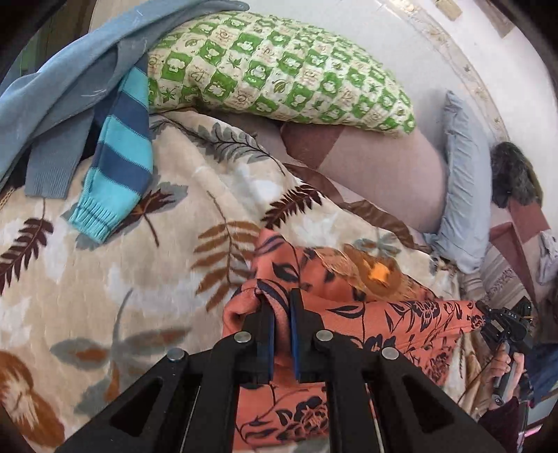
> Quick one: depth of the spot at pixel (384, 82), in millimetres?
281 mm
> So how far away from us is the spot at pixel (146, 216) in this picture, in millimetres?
202 mm
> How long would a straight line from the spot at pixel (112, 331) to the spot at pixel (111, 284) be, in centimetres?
4.6 cm
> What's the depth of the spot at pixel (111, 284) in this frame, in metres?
0.157 m
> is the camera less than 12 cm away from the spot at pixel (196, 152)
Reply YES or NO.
NO
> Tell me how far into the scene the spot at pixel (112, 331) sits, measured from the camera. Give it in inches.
5.4 in
